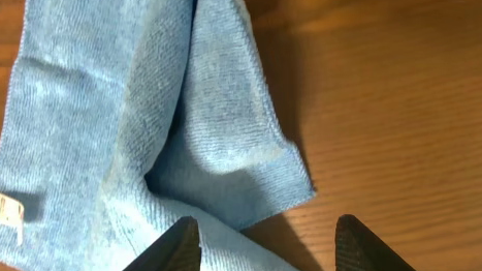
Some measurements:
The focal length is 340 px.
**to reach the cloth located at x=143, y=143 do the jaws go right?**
No

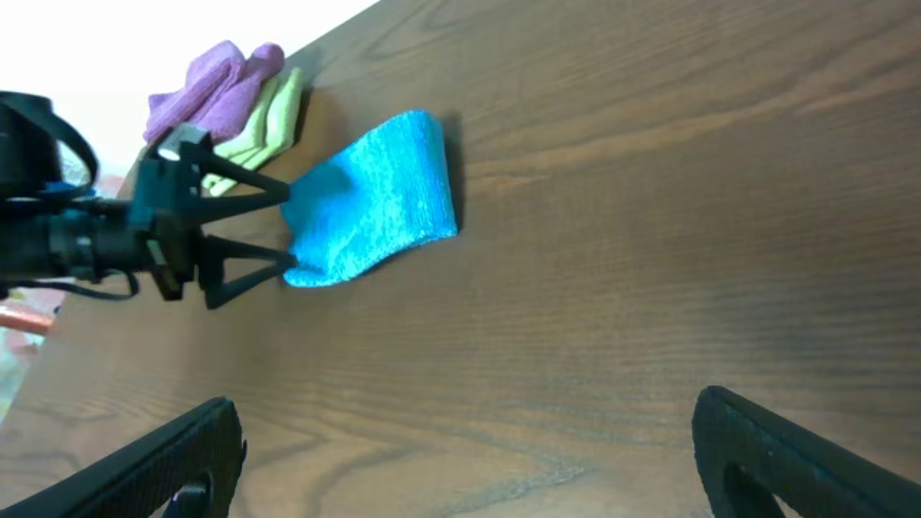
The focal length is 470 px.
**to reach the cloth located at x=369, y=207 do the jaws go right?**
No

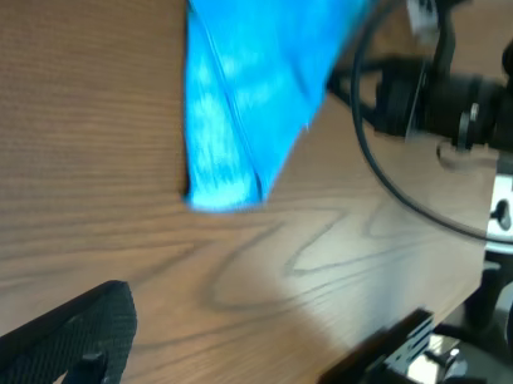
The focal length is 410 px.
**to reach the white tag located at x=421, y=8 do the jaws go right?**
Yes

